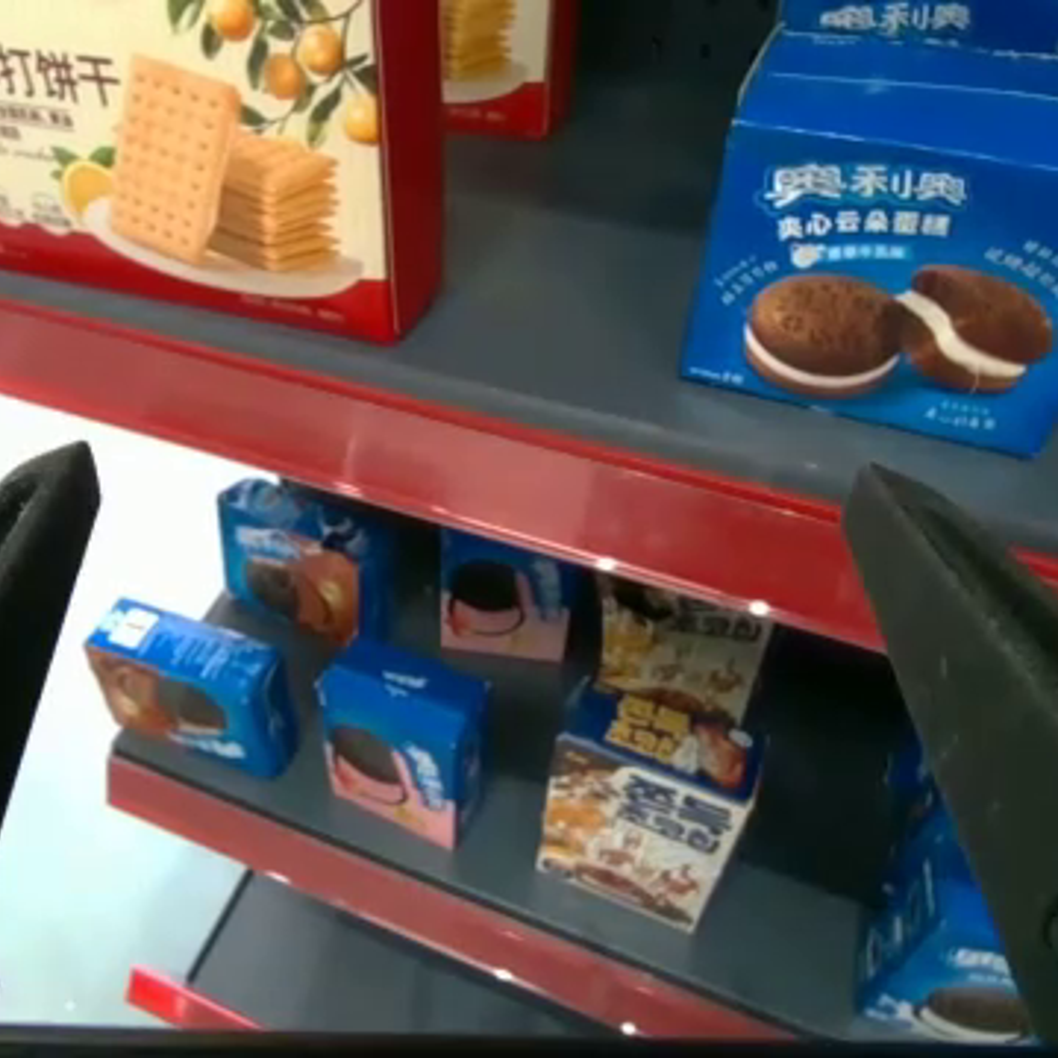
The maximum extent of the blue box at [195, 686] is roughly 0.154 meters.
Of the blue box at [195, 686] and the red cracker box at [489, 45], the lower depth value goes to the red cracker box.
